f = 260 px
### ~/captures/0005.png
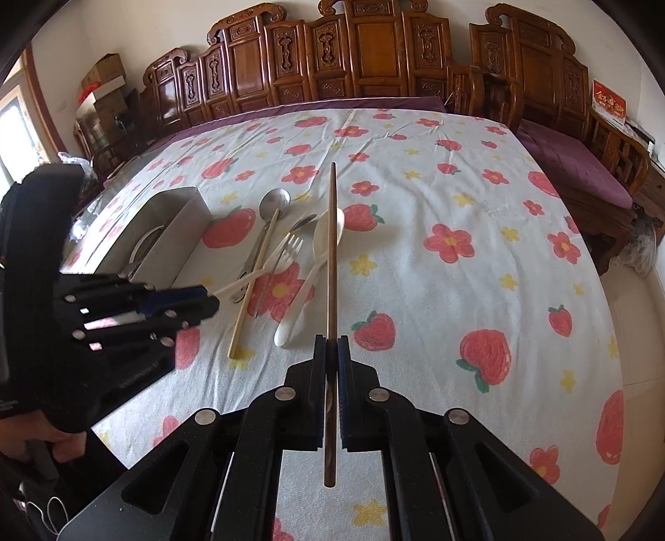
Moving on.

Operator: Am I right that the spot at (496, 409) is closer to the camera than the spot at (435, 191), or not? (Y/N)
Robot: Y
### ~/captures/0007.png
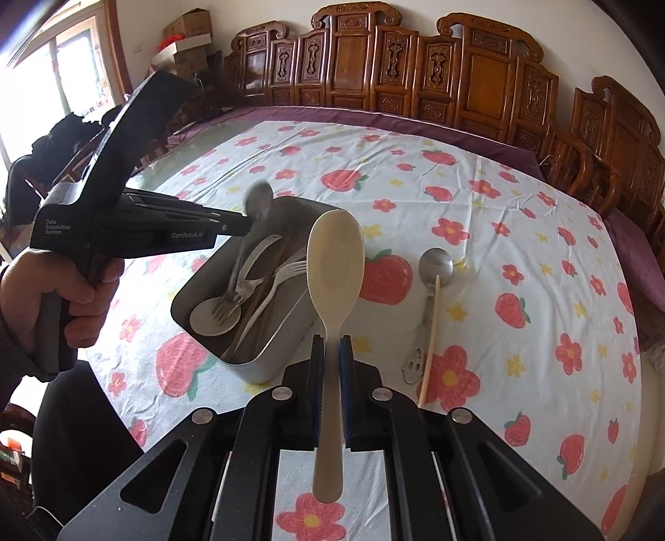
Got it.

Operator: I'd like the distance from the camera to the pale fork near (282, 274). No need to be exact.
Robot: 278 mm
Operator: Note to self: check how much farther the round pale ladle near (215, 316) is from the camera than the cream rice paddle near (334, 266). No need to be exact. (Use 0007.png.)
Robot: 117 mm
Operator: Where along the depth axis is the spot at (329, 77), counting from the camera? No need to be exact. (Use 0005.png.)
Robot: 973 mm
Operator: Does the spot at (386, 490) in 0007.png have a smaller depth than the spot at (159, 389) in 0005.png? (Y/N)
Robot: Y
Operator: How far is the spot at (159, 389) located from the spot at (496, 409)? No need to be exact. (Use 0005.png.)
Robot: 297 mm
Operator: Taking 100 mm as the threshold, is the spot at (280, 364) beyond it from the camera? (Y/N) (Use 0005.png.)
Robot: Y
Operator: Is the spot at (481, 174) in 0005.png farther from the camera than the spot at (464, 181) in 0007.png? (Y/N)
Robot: N
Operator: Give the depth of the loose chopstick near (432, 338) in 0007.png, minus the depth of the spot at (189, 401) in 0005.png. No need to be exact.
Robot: 53 mm
